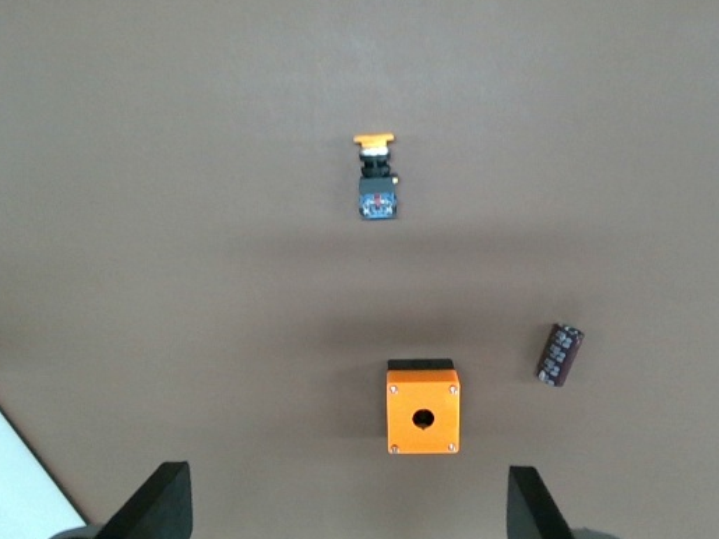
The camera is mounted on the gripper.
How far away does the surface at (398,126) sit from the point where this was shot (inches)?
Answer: approximately 20.9 in
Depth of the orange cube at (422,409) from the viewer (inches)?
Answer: approximately 21.7 in
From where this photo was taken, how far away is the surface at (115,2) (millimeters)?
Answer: approximately 521 mm
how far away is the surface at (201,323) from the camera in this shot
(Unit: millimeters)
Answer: approximately 589 mm
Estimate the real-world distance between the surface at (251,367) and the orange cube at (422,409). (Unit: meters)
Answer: approximately 0.192 m
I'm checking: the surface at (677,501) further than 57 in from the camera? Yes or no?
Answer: no
